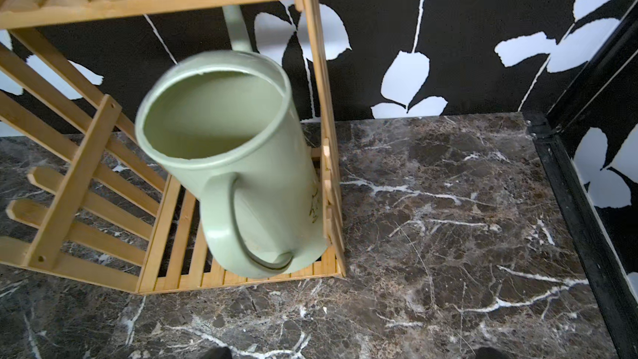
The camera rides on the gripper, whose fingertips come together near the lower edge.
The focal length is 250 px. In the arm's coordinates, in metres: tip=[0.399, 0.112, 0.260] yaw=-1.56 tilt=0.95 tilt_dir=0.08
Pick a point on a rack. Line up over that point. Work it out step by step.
Rack: at (151, 7)
Going straight down, the gripper lands at: (367, 357)
Offset right in the image ~ -0.126 m
Offset up in the image ~ 0.182 m
Image right, in the arm's axes = (cos(yaw), sin(yaw)) = (cos(-1.56), sin(-1.56)) = (0.011, -1.000)
Image up, in the arm's axes = (-sin(yaw), cos(yaw)) = (1.000, 0.011)
Move = offset right * image right + offset up * image up = -0.126 * (0.011, -1.000) + 0.182 * (1.000, 0.011) = (0.181, 0.128) m
Target = tip + move = (0.399, 0.112) + (0.181, 0.128) = (0.580, 0.240) m
Distance to move = sqrt(0.181**2 + 0.128**2) = 0.222 m
Lined up already (within 0.02 m)? 0.222 >= 0.02, so no
